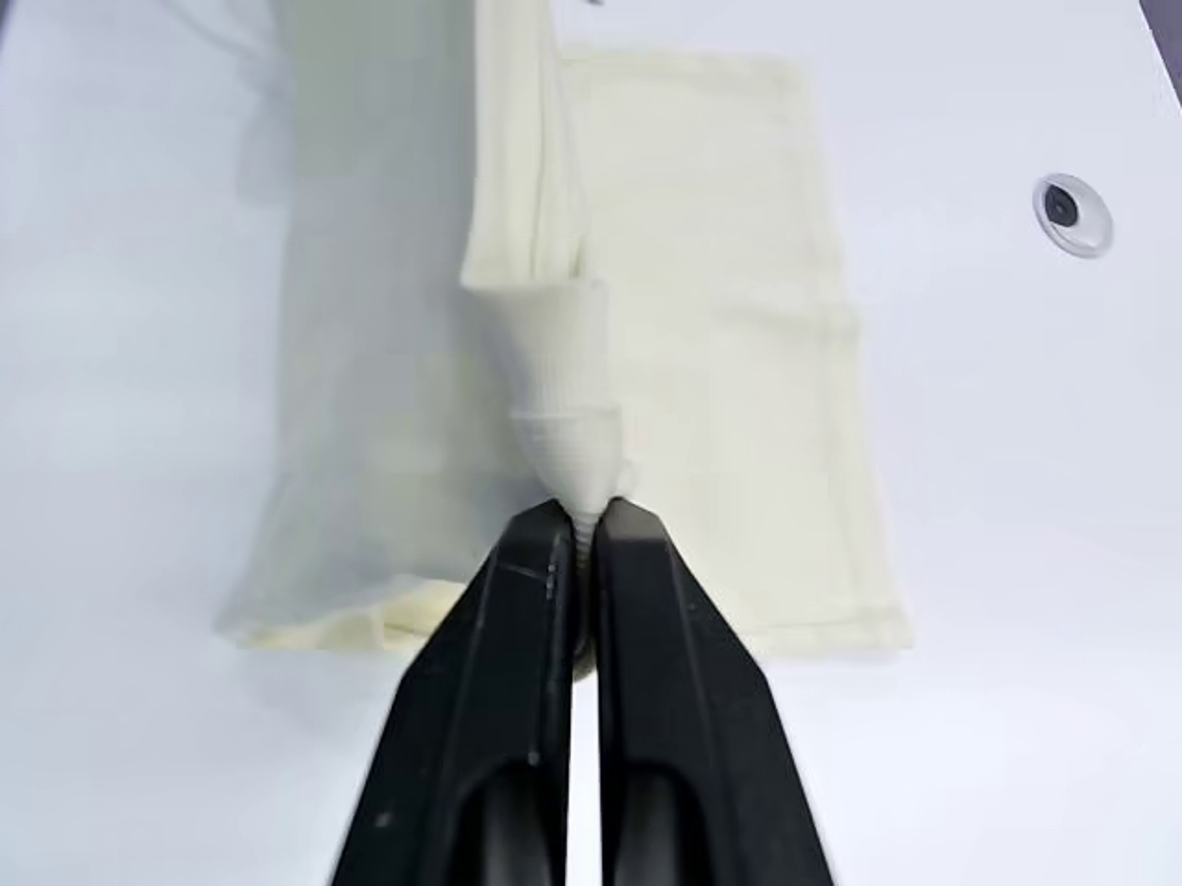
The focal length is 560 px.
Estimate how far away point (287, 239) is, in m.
0.235
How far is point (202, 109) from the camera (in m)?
0.245
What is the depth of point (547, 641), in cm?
6.2
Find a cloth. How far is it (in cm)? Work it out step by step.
Position in the image: (724, 327)
Opposite edges: (287, 322), (857, 329)
Apparent size = √((857 − 287)² + (329 − 322)²) = 570 px
Physical size ≈ 26.9 cm
Depth = focal length × physical size ÷ apparent size = 560 × 26.9 ÷ 570 = 26.4 cm
